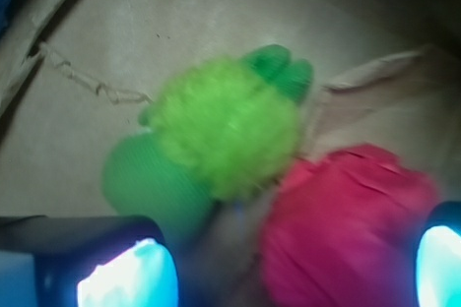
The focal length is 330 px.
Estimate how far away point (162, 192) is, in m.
0.091
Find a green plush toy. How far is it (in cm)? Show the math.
Location: (223, 124)
Opposite edges: (167, 82), (257, 191)
Size in the image = √((257 - 167)² + (191 - 82)²) = 141 px
Real size ≈ 4.2 cm
Distance from the camera = focal length · real size / size in the image = 330 · 4.2 / 141 = 9.8 cm
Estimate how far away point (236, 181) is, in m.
0.096
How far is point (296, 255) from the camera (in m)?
0.085
